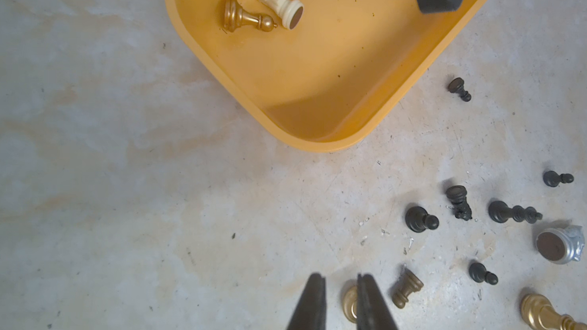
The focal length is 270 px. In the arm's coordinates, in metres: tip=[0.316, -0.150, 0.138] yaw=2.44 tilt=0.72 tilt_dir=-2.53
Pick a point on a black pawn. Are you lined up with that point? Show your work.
Black pawn: at (421, 221)
Spot straight below the gripper: (296, 231)
Error right in the image ~ 0.103 m
Error up in the image ~ 0.006 m
Image right, in the arm's axes = (cos(yaw), sin(yaw)) = (cos(2.44), sin(2.44)) = (-0.764, 0.645)
Image up, in the arm's axes = (-sin(yaw), cos(yaw)) = (-0.645, -0.764)
Move = error right * image right + error up * image up = 0.103 * (-0.764, 0.645) + 0.006 * (-0.645, -0.764) = (-0.083, 0.062) m
Target = tip + move = (0.316, -0.150) + (-0.083, 0.062) = (0.233, -0.088) m
Distance to move = sqrt((-0.083)**2 + 0.062**2) = 0.104 m
Lined up (within 0.02 m)? 0.104 >= 0.02, so no
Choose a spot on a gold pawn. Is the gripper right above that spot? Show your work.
Gold pawn: at (238, 17)
Spot straight below the gripper: (296, 231)
Error right in the image ~ -0.054 m
Error up in the image ~ 0.157 m
Image right, in the arm's axes = (cos(yaw), sin(yaw)) = (cos(2.44), sin(2.44)) = (-0.764, 0.645)
Image up, in the arm's axes = (-sin(yaw), cos(yaw)) = (-0.645, -0.764)
Move = error right * image right + error up * image up = -0.054 * (-0.764, 0.645) + 0.157 * (-0.645, -0.764) = (-0.060, -0.155) m
Target = tip + move = (0.316, -0.150) + (-0.060, -0.155) = (0.256, -0.305) m
Distance to move = sqrt((-0.060)**2 + (-0.155)**2) = 0.166 m
Lined up (within 0.02 m)? 0.166 >= 0.02, so no
